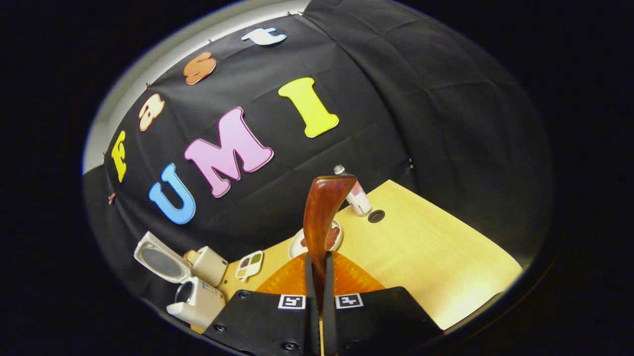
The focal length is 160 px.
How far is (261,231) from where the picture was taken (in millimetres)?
695

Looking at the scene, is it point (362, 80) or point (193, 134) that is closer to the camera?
point (193, 134)

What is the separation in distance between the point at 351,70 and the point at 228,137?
0.68 meters

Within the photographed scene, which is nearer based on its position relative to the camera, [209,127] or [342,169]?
[342,169]

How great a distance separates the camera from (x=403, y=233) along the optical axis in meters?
0.32

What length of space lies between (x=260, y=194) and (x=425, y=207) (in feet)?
2.00

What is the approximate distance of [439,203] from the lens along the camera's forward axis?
0.67m

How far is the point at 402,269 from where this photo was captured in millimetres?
234

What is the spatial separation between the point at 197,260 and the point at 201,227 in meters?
0.23

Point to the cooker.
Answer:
[195, 296]

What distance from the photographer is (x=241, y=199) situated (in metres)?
0.64

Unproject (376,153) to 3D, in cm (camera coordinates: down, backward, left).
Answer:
(-14.9, -68.9, -27.1)

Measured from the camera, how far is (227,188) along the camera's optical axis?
2.022ft

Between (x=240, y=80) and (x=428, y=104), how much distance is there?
818 mm

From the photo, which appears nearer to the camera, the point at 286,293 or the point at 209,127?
the point at 286,293

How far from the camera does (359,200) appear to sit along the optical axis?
0.44 m

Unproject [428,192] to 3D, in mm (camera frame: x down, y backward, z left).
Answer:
(63, -704, -601)

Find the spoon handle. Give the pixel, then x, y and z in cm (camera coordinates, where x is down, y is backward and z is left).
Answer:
(322,217), at (2.8, -10.5, -0.3)

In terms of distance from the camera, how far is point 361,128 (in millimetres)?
650
